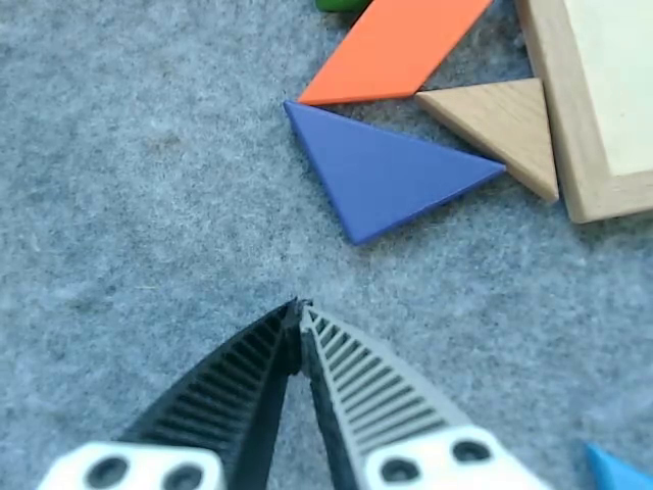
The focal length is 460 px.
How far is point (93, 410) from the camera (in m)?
0.139
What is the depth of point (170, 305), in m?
0.139
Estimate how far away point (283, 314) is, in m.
0.124
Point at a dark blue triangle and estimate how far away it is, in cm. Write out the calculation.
Pixel: (392, 175)
Edge pixels: (363, 242), (395, 132)
Apparent span = √((395 − 363)² + (242 − 132)²) = 115 px
Physical span ≈ 3.1 cm
Distance = focal length × physical span ÷ apparent span = 460 × 3.1 ÷ 115 = 12.4 cm
